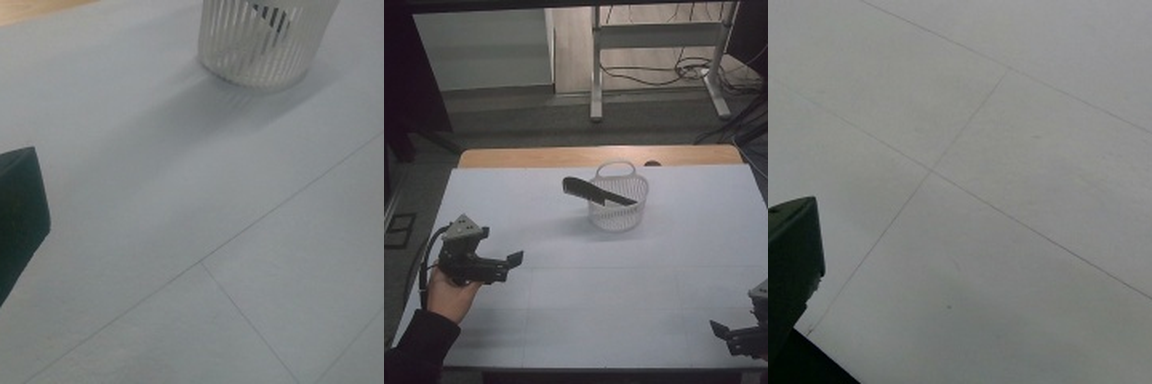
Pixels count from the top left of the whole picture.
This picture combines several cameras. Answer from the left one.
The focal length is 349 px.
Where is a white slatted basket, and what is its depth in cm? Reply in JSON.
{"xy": [266, 39], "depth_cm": 27.5}
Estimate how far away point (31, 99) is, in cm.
28.0
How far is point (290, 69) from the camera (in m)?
0.309
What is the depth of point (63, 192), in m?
0.235
